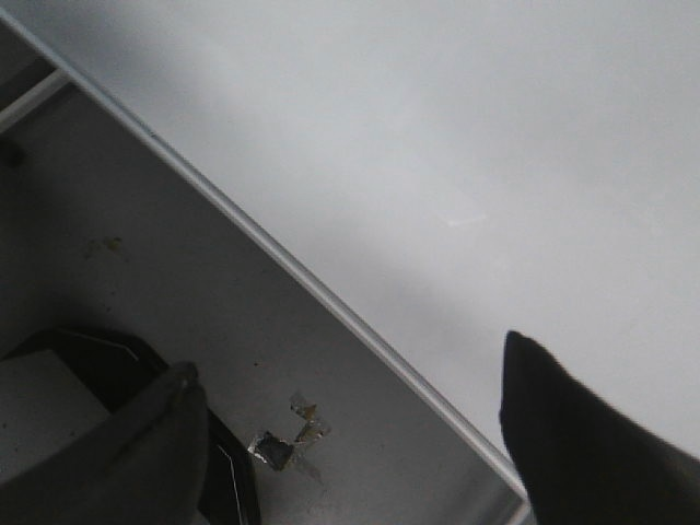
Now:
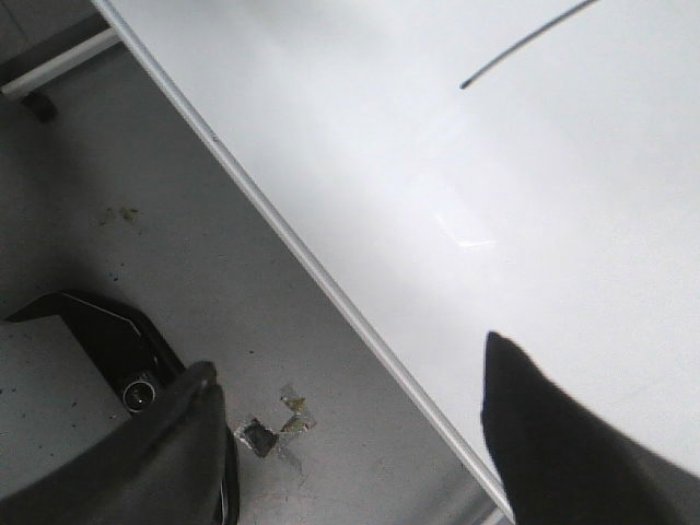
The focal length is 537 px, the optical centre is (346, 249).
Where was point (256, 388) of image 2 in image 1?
[264, 401]
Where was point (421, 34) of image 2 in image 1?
out of view
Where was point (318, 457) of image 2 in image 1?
[337, 464]
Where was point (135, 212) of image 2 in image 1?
[118, 241]
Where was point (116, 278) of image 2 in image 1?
[109, 308]
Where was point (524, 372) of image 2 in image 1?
on the gripper
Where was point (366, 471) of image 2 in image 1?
[388, 472]
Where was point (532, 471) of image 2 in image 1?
on the gripper
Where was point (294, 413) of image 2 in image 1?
[307, 422]
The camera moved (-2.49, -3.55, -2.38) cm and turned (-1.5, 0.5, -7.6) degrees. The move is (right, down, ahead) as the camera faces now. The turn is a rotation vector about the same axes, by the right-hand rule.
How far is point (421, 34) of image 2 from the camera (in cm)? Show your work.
Same point in image 1: out of view, so can't triangulate
Depth ≈ 33.6 cm
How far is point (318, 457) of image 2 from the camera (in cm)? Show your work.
Same point in image 1: (337, 464)
Lens distortion: small
With the camera's turn undone = (337, 464) rotated by (1.5, -0.5, 7.6) degrees = (305, 445)
Parallax in x = 305 - 318 = -13 px
Pixels from centre = 305 - 346 = -41 px
Depth = (focal length · move right - pixels from centre · move ahead) / parallax = (537 · (-2.49) - (-41) · (-2.38)) / (-13) = (-1337.13 - 97.58) / (-13) = -1434.71 / (-13) = 110.4 cm
